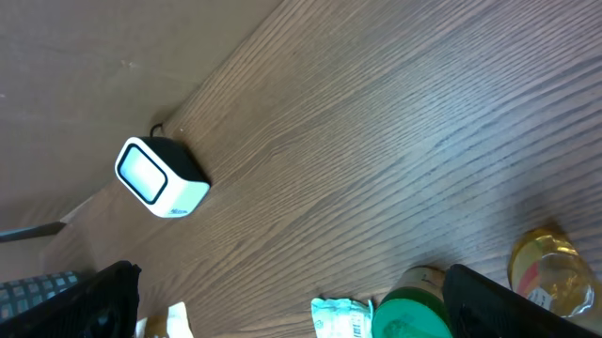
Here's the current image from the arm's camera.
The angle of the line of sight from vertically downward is 33 degrees.
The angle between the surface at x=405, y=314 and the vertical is 88 degrees.
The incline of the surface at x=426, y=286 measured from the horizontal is 86 degrees.
